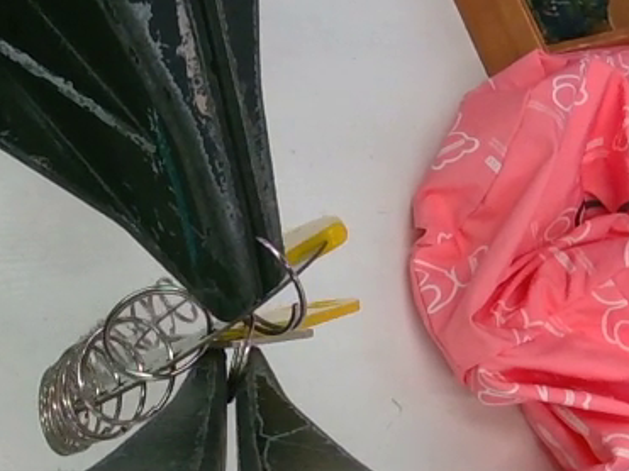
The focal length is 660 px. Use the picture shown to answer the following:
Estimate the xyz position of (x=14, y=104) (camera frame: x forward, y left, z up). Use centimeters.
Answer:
(12.0, 5.6, 2.5)

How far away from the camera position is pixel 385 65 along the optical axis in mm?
474

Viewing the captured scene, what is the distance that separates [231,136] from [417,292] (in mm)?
314

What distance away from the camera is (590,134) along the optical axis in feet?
1.604

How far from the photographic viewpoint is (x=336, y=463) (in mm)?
82

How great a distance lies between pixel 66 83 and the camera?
4.25 inches

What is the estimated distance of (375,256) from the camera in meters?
0.423

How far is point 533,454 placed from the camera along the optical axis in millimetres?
438

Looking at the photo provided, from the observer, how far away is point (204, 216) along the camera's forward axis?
0.109 meters

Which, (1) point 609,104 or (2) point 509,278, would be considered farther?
(1) point 609,104

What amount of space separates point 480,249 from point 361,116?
117 mm

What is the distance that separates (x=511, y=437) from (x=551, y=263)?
115 millimetres

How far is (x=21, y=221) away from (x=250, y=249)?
0.248 metres

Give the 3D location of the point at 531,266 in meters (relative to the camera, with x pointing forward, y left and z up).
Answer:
(0.438, -0.137, -0.021)

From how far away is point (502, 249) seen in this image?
1.281 feet

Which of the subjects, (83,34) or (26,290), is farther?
(26,290)

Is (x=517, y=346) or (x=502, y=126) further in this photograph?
(x=502, y=126)
